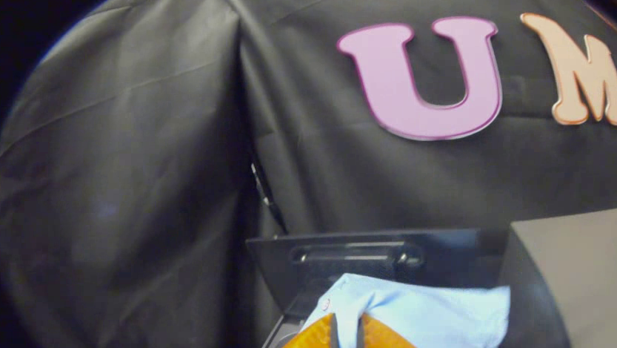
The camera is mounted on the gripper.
Question: Tell me which of the spot at (533,135) and the spot at (475,251) is more distant from the lens.
(A) the spot at (533,135)
(B) the spot at (475,251)
Answer: A

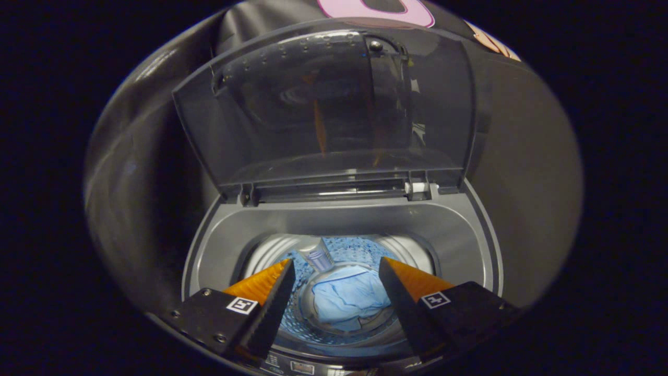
Question: Tell me which of the grey top-loading washing machine at (344,216) and the spot at (333,101) is more distant from the lens.
(A) the grey top-loading washing machine at (344,216)
(B) the spot at (333,101)
Answer: A

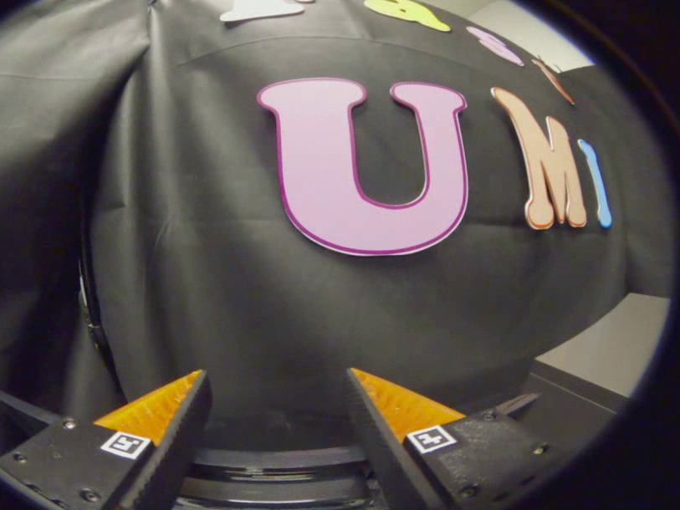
Question: Tell me which of the spot at (509,204) and the booth wall at (208,288) is more distant from the lens.
(A) the booth wall at (208,288)
(B) the spot at (509,204)
Answer: B

